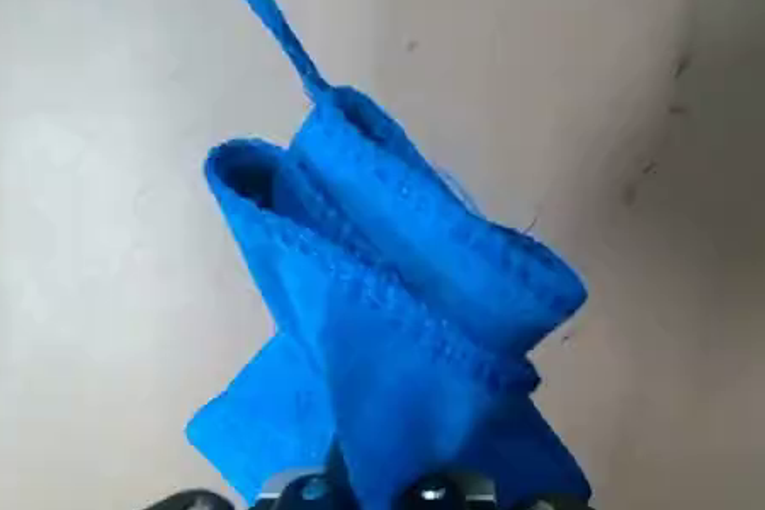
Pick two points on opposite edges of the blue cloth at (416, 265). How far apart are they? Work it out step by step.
Real span ≈ 6.2 cm
Edge pixels: (244, 254), (576, 277)
Apparent span = √((576 − 244)² + (277 − 254)²) = 333 px
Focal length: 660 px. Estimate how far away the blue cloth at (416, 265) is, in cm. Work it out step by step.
Distance from the camera = focal length × real span ÷ apparent span = 660 × 6.2 ÷ 333 = 12.3 cm
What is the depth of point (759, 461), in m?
0.323
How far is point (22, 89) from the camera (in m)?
0.326
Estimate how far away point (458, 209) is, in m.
0.119
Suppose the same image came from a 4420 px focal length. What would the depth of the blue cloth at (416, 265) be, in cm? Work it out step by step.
Distance from the camera = focal length × real span ÷ apparent span = 4420 × 6.2 ÷ 333 = 82.3 cm
